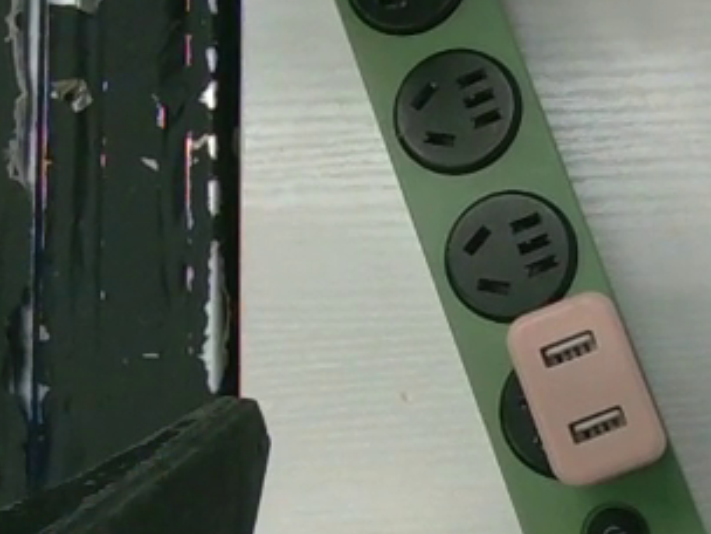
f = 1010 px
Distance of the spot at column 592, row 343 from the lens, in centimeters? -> The depth is 22.1 cm.
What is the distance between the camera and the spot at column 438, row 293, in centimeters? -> That's 31.0 cm.
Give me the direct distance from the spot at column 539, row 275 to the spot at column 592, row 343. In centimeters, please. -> My estimate is 5.2 cm.
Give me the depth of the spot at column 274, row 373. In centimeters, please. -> Looks like 32.2 cm.
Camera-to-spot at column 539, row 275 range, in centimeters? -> Somewhere near 27.1 cm.
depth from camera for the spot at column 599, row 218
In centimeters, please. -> Depth: 29.9 cm.
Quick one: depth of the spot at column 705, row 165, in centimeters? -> Roughly 29.2 cm.
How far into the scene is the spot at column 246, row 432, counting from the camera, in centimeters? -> I'd say 14.5 cm.
